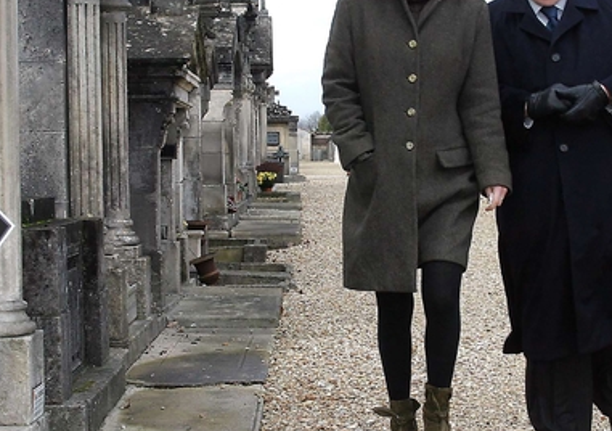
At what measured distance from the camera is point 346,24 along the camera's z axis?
16.7ft

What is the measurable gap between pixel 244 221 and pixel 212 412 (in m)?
15.8

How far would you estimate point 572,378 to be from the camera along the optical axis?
17.0ft

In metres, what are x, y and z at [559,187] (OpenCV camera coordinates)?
(0.97, -0.11, 5.11)

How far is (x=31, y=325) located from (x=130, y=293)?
3.37 metres

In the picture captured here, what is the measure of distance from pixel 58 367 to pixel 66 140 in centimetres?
201

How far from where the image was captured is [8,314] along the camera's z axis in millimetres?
5278

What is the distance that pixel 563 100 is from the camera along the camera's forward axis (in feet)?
16.5

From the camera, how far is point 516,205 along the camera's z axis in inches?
205

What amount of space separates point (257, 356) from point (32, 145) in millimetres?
1969

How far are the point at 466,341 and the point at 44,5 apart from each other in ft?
12.3

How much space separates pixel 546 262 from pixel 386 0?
118cm

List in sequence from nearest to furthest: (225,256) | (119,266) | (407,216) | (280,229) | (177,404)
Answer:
(407,216) → (177,404) → (119,266) → (225,256) → (280,229)

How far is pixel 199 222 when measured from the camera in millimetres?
13569

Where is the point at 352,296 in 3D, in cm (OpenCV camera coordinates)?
(43, 75, 1235)

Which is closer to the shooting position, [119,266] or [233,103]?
[119,266]

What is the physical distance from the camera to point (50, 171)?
761 cm

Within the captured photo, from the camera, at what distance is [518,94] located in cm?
517

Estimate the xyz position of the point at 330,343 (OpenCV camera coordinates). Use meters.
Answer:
(0.17, 0.89, 9.28)

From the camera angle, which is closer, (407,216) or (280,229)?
(407,216)

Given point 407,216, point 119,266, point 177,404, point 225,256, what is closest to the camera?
point 407,216

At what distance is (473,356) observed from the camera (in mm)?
8508

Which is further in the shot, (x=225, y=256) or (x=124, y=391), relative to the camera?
(x=225, y=256)
